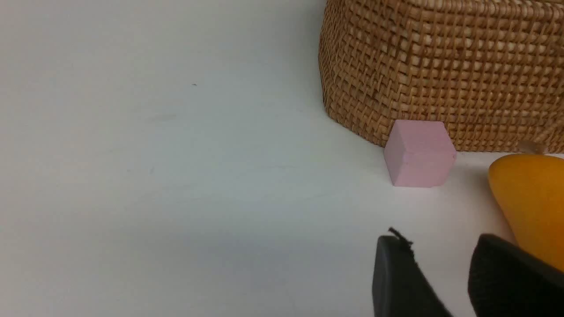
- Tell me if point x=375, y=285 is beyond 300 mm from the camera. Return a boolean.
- False
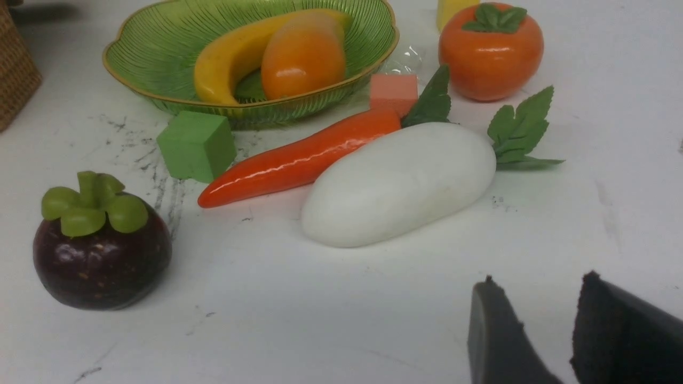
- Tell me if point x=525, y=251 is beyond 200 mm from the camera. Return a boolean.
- True
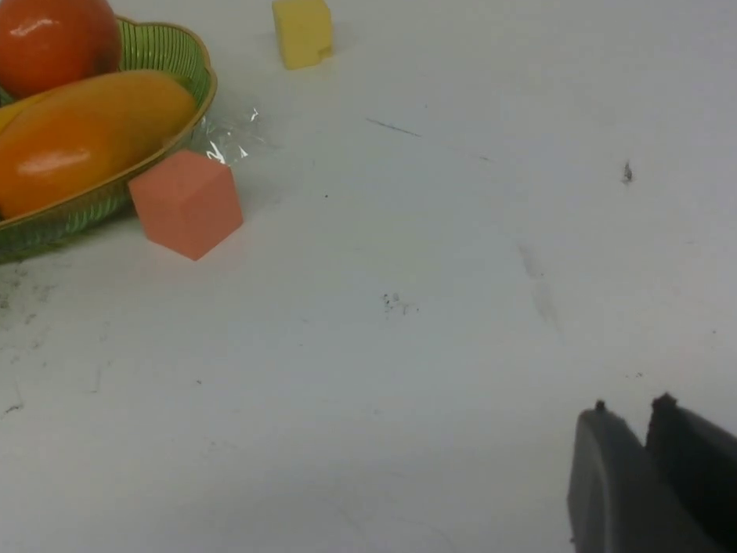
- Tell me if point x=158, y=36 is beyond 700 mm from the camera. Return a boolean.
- False
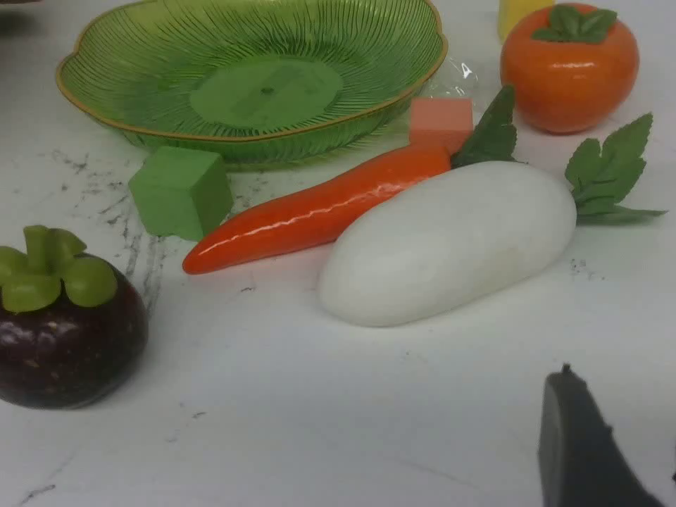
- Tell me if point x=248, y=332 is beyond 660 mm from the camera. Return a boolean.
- False
